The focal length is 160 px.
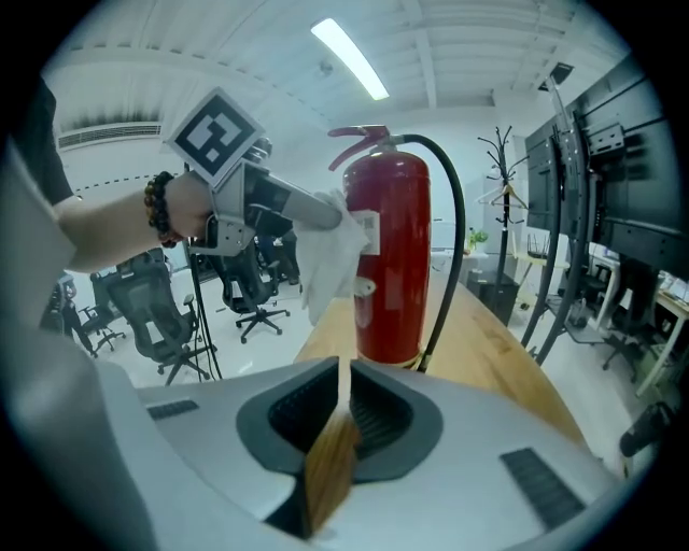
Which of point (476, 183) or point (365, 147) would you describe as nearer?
point (365, 147)

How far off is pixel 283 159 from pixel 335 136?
12.501ft

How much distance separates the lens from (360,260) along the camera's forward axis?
219 mm

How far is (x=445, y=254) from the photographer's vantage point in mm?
1224

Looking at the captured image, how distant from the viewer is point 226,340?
4.907 feet

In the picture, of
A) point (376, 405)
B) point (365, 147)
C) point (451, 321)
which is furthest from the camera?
point (451, 321)

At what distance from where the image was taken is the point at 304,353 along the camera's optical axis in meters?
0.396

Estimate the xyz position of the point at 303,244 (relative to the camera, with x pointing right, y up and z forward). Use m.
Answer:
(-0.051, 0.036, 0.203)

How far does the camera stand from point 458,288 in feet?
2.090

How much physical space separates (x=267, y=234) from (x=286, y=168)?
148.25 inches

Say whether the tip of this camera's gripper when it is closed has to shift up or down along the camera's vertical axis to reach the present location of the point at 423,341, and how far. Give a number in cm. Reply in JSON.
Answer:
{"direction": "down", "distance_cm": 12.9}

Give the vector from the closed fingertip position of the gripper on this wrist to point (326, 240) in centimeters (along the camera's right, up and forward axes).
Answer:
(-1.4, 9.5, 9.7)

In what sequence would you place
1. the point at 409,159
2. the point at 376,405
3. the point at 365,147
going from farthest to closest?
1. the point at 365,147
2. the point at 409,159
3. the point at 376,405

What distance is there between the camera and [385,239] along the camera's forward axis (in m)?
0.190

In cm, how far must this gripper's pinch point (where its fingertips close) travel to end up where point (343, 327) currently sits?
40.1

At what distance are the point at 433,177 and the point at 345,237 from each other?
2.497 metres

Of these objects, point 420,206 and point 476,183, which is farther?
point 476,183

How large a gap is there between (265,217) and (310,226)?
57 mm

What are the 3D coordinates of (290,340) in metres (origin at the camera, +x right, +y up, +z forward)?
(-0.531, -0.680, 1.524)

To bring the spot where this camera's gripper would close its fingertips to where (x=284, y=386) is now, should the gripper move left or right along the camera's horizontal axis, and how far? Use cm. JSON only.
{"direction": "left", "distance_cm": 2.0}

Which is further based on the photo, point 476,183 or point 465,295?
point 476,183

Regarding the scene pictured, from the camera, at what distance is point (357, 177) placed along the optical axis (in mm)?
185

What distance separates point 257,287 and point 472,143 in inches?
124.62

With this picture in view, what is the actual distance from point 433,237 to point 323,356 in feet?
4.697

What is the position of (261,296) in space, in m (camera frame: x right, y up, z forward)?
(-0.785, -0.224, 1.455)

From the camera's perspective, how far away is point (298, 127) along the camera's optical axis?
2.300m

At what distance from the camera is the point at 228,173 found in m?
0.106
